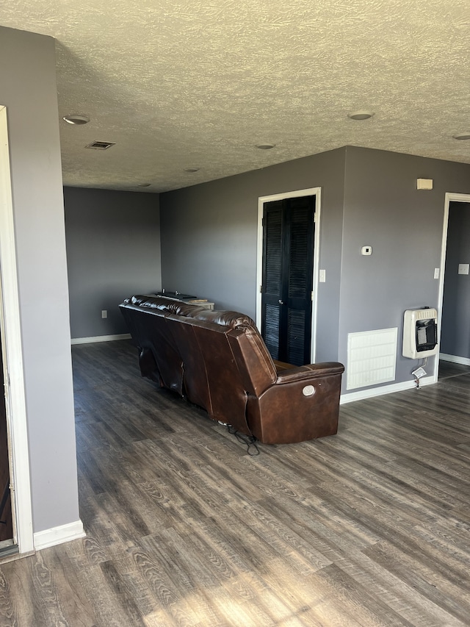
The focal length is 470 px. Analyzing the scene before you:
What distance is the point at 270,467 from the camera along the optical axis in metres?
3.17

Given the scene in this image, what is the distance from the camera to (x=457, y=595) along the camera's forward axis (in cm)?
200

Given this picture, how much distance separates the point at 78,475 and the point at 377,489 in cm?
192

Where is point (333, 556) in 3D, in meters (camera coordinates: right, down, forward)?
(0.47, 1.17, 2.25)

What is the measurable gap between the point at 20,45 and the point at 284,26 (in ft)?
3.78

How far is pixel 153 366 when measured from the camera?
188 inches

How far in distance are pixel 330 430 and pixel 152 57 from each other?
2826 mm

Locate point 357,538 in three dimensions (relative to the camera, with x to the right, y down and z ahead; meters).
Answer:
(0.63, 1.15, 2.39)

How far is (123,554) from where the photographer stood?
2.26m

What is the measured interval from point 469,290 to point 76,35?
548cm

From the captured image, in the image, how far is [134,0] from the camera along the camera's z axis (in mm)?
1783

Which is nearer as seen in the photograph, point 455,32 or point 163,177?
point 455,32

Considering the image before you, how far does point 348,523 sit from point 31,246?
2.14 m

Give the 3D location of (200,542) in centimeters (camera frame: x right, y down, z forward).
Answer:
(-17, 116, 236)

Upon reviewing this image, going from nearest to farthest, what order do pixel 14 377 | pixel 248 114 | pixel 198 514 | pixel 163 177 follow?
pixel 14 377, pixel 198 514, pixel 248 114, pixel 163 177

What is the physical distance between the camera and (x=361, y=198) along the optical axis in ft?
14.4

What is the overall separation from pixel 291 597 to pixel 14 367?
159 centimetres

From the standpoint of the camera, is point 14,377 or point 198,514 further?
point 198,514

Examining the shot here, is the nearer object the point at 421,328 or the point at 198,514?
the point at 198,514

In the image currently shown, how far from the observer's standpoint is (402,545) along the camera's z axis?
234 centimetres

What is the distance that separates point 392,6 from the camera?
5.98 feet

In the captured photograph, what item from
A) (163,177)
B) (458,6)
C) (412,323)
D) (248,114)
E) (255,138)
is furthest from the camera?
(163,177)

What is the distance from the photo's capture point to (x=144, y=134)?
12.8ft
